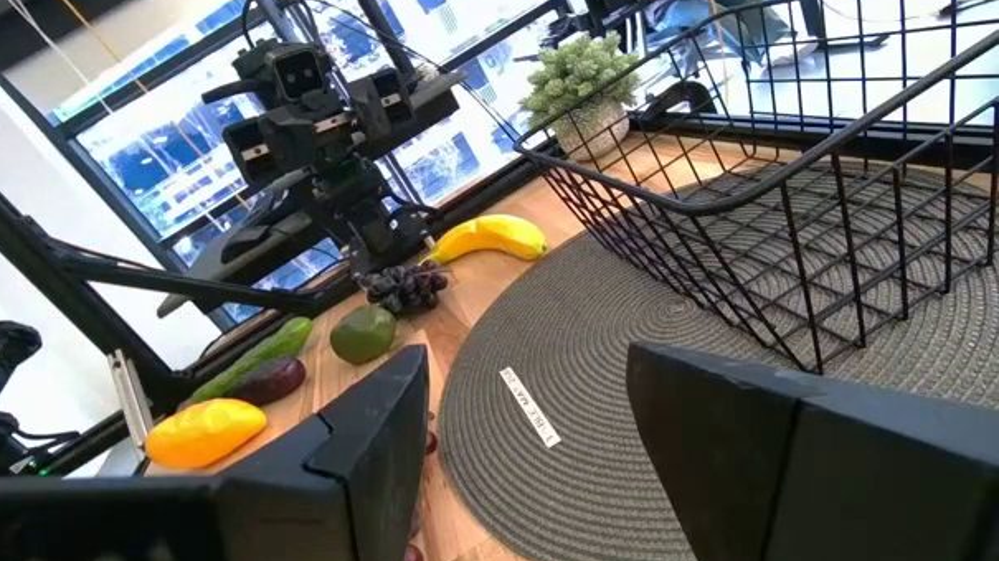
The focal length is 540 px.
Q: The green fruit at (362, 335) sideways from the fingers: how far, in cm?
A: left 13.1 cm
Q: Would a 60 cm advance of the TCP along its approach vector fall short of the green fruit at (362, 335)? Write 1 for yes and 0 for no.
A: 0
